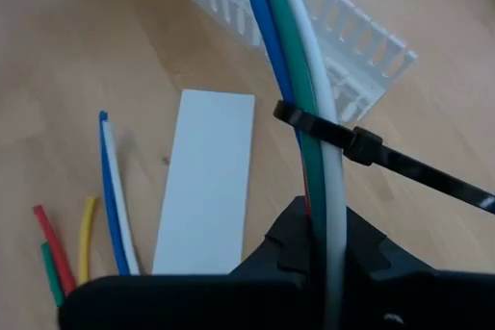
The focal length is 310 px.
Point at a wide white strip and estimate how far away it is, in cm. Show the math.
Pixel: (204, 204)
Endpoints: (167, 181), (247, 188)
Apparent size = √((247 − 167)² + (188 − 181)²) = 80 px
Actual size ≈ 5.5 cm
Depth = focal length × actual size / apparent size = 310 × 5.5 / 80 = 21.3 cm
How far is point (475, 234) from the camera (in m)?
0.227
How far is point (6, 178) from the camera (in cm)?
20.7
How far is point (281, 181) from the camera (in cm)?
22.6
